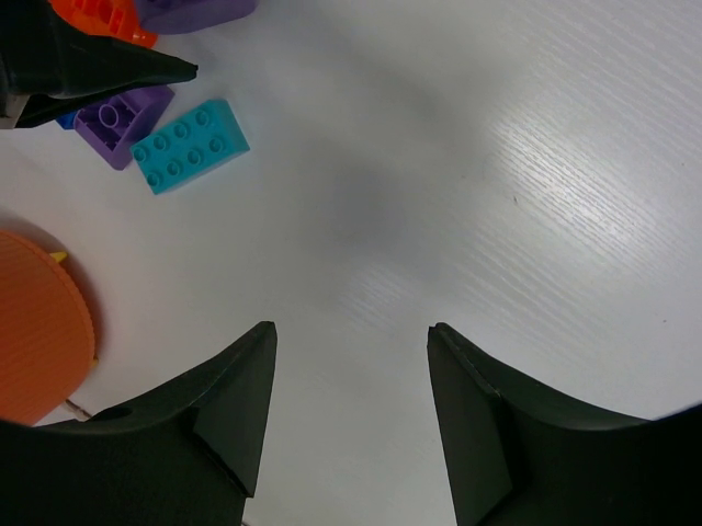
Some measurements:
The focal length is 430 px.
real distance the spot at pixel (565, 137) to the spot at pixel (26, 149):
0.34 meters
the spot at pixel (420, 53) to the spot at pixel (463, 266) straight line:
0.12 meters
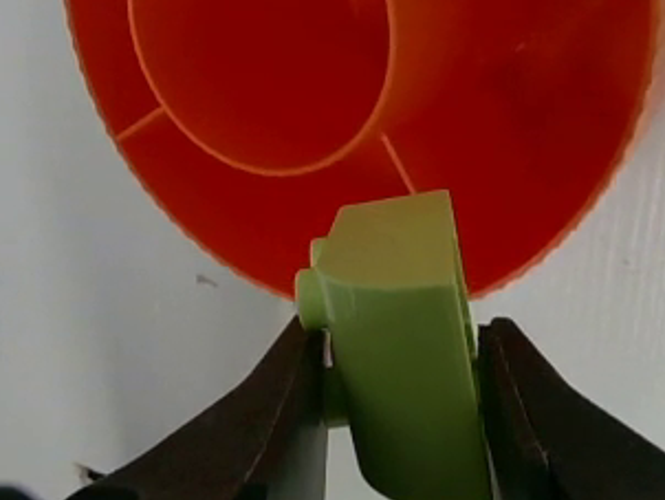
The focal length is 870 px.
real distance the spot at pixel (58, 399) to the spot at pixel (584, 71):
0.31 meters
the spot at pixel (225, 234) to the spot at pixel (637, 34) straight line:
0.13 meters
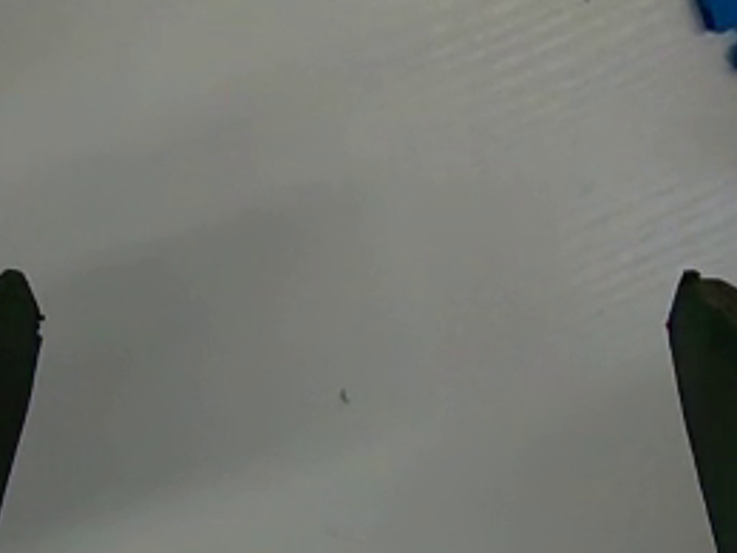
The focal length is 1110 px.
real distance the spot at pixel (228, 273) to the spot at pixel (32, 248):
0.05 meters
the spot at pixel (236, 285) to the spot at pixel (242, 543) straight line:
0.07 meters
